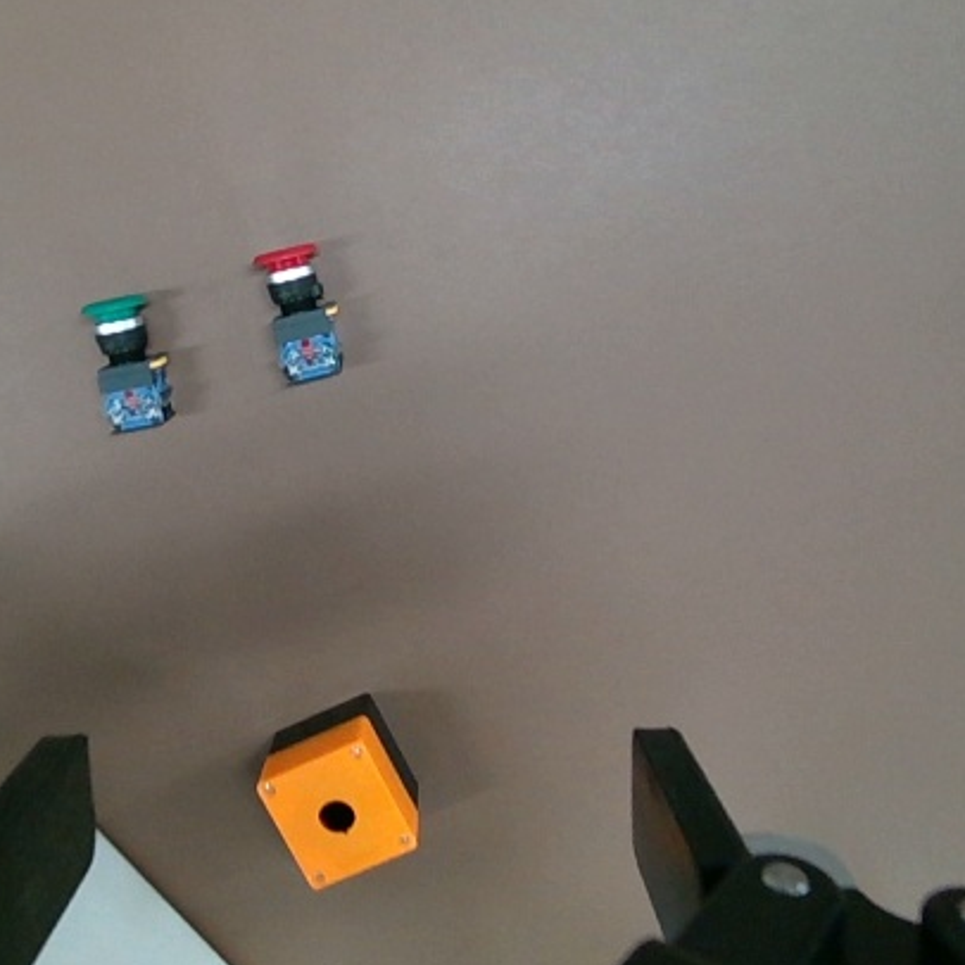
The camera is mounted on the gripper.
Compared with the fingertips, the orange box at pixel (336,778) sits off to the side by 1.5in to the left.
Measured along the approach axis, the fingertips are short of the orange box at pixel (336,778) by 14.2in.
